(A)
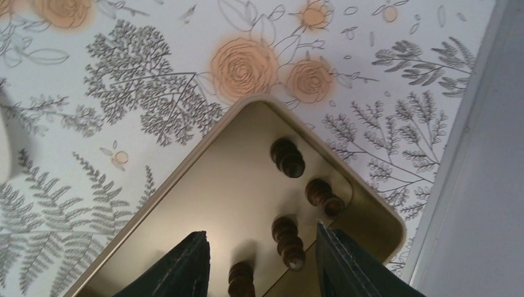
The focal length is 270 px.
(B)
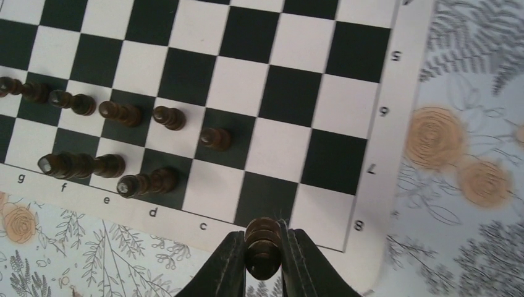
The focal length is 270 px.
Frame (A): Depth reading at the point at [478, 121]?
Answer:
The camera is 22.9 cm from the point at [478, 121].
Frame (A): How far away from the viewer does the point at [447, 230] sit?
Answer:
Depth: 24.3 cm.
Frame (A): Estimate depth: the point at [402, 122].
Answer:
About 17.6 cm.
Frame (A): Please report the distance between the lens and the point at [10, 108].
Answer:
The depth is 15.0 cm.
